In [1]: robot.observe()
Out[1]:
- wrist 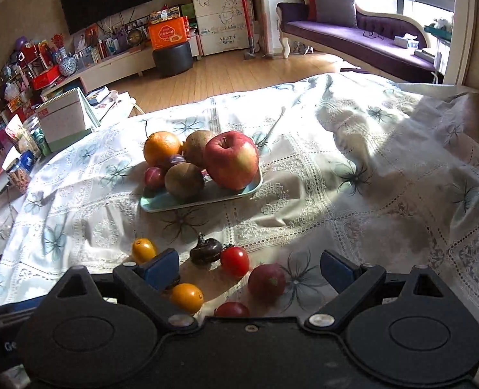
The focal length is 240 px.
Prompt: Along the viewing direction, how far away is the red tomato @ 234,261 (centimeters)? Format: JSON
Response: {"value_cm": 27.0}

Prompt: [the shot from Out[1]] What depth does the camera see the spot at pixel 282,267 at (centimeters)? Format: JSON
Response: {"value_cm": 27.2}

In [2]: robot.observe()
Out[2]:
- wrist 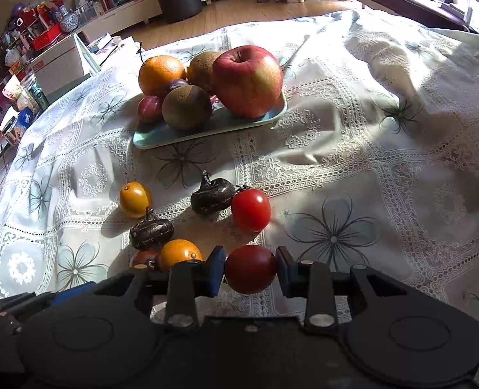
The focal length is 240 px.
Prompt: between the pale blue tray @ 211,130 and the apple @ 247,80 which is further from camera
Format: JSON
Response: {"value": "pale blue tray"}

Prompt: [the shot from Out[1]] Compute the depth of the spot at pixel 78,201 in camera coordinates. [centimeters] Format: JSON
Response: {"value_cm": 39.1}

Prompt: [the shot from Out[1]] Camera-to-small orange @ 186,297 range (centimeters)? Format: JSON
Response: {"value_cm": 24.5}

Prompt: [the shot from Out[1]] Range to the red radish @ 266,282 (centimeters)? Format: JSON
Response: {"value_cm": 23.8}

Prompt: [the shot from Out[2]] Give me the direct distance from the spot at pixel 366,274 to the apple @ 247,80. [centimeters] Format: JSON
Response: {"value_cm": 19.7}

